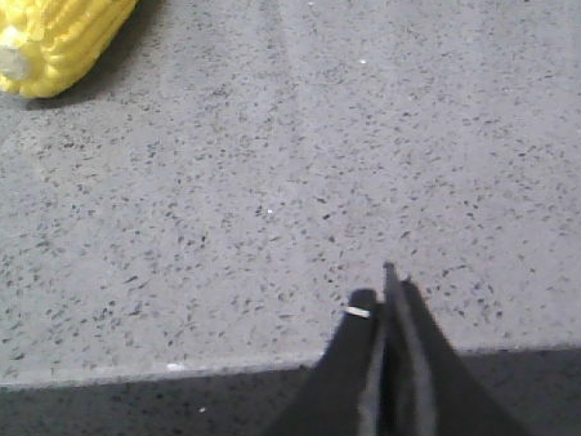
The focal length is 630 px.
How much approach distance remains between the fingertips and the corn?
approx. 16.6 centimeters
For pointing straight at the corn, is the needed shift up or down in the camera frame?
up
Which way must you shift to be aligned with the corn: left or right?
left
